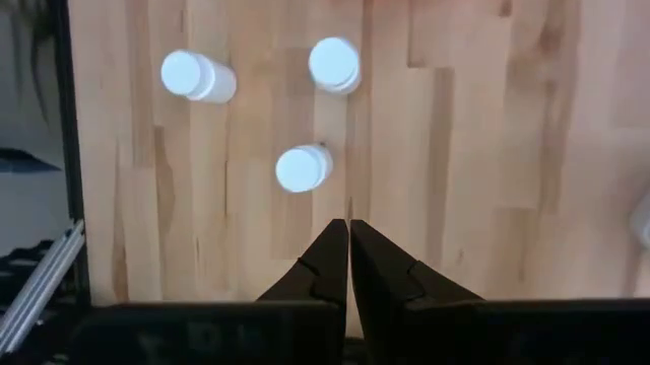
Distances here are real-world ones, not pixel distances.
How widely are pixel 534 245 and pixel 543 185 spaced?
2.28 inches

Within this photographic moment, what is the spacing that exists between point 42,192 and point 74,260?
3.90 inches

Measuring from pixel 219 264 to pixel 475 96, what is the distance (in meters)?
0.310

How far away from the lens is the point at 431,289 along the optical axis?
0.063 m

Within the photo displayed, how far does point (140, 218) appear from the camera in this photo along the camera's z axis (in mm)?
373

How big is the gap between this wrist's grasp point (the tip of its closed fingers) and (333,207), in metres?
0.226

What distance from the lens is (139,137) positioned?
36.0 centimetres

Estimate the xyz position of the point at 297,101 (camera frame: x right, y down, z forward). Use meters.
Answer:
(-0.025, -0.079, 0.327)

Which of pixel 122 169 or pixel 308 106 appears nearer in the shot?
pixel 308 106

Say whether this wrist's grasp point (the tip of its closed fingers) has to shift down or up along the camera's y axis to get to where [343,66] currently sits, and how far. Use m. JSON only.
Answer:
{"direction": "up", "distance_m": 0.105}

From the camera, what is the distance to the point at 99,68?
0.356 metres

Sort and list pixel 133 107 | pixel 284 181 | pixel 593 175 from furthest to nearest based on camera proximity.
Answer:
pixel 133 107, pixel 593 175, pixel 284 181

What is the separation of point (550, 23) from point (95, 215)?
1.650 feet

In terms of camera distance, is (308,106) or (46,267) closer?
(308,106)

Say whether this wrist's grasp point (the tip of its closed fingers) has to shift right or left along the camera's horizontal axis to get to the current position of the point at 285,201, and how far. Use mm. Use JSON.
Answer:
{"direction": "left", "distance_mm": 48}

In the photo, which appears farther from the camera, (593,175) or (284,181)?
(593,175)

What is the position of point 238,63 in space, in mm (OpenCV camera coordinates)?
(-85, -119, 331)

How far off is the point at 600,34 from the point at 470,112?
0.389 ft

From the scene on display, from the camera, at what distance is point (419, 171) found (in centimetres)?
31.7

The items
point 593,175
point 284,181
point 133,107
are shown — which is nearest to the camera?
point 284,181

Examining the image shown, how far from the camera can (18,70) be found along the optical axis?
1.254 feet

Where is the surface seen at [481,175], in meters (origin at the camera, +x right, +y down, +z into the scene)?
(0.148, -0.006, 0.308)

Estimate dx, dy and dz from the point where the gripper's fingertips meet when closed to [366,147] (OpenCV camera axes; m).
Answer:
(0.032, -0.052, 0.213)

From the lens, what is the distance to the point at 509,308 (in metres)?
0.036

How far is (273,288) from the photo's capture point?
63 mm

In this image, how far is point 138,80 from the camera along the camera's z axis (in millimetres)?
351

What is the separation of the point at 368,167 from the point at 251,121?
0.127 m
